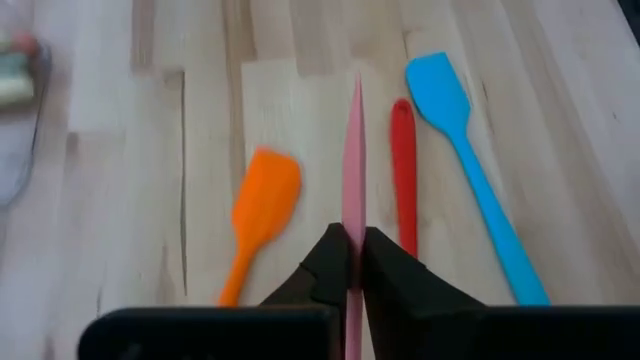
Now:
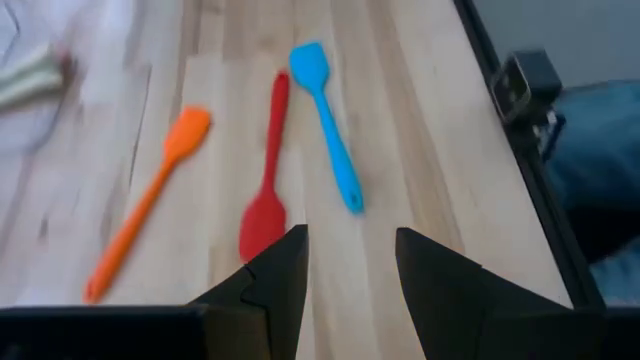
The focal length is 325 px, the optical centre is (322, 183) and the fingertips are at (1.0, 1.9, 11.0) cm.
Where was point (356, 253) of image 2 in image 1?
out of view
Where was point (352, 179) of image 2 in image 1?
[537, 289]
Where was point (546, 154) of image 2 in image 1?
out of view
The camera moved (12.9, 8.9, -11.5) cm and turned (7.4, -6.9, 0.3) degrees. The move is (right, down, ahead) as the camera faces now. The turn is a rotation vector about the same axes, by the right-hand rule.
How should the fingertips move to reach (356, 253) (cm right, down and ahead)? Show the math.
Same point in image 1: out of view, so can't triangulate
Depth by eye: about 26.6 cm
Right of the camera = (x - centre x) * depth / focal length = (356 - 322) * 26.6 / 325 = 2.8 cm
Down from the camera = (y - centre y) * depth / focal length = (253 - 183) * 26.6 / 325 = 5.7 cm
Offset = (right, down, depth) - fingertips = (2.8, 5.7, 26.6) - (1.0, 1.9, 11.0) = (1.8, 3.8, 15.6) cm
Between the fingers? no
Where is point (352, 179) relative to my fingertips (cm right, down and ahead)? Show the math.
Same point in image 1: (537, 289)
Lens distortion: small
Without the rotation = (537, 289) rotated by (-7.4, 6.9, -0.3) degrees = (614, 350)
Shift in x = 614 - 352 = 262 px
Pixels from centre = 614 - 322 = 292 px
Depth = (focal length * move right - pixels from centre * move ahead) / shift = (325 * 12.9 - 292 * (-11.5)) / 262 = (4192.5 - (-3358)) / 262 = 7550.5 / 262 = 28.8 cm
Right of the camera = (x - centre x) * depth / focal length = (352 - 322) * 28.8 / 325 = 2.7 cm
Down from the camera = (y - centre y) * depth / focal length = (179 - 183) * 28.8 / 325 = -0.4 cm
Offset = (right, down, depth) - fingertips = (2.7, -0.4, 28.8) - (1.0, 1.9, 11.0) = (1.7, -2.3, 17.8) cm
Between the fingers? no
